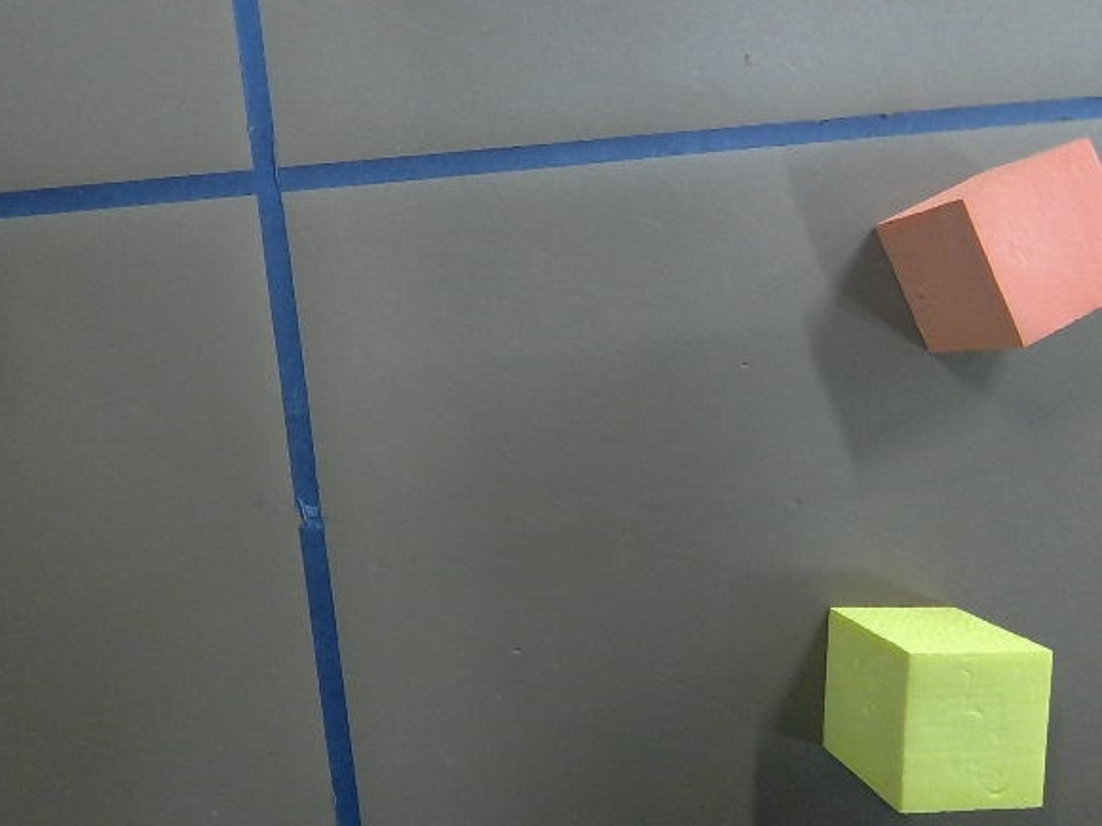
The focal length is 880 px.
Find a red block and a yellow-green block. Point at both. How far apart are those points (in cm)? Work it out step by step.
Red block: pixel (994, 257), depth ≈ 33.1 cm
Yellow-green block: pixel (935, 703), depth ≈ 32.7 cm
Gap in the image plane ≈ 16.8 cm
Depth gap = 33.1 − 32.7 = 0.4 cm
Straight-line distance = √(gap in the image plane² + depth gap²) = √(16.8² + 0.4²) = 16.8 cm
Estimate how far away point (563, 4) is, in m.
0.37
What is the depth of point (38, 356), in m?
0.34
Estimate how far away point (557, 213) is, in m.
0.37
